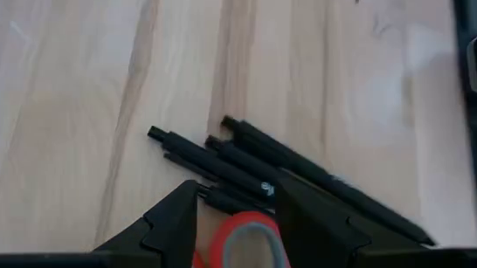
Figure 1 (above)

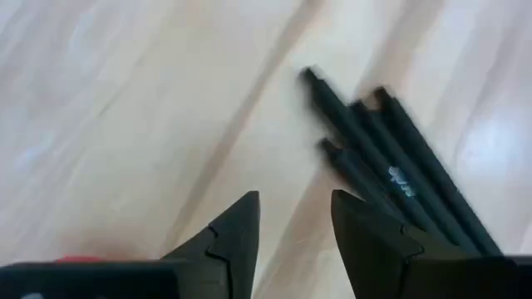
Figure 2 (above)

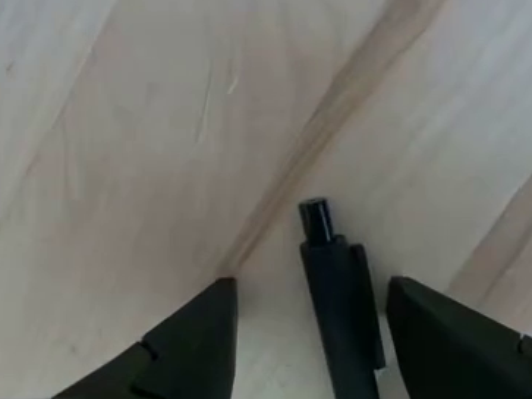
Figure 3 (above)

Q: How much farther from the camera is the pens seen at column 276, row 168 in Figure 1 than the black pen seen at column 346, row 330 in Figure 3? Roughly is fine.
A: 59 mm
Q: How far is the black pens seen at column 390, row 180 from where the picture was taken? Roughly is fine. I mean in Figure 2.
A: 125 mm
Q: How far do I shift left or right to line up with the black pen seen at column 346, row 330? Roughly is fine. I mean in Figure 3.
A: 5 mm right
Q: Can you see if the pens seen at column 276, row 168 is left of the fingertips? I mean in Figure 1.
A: no
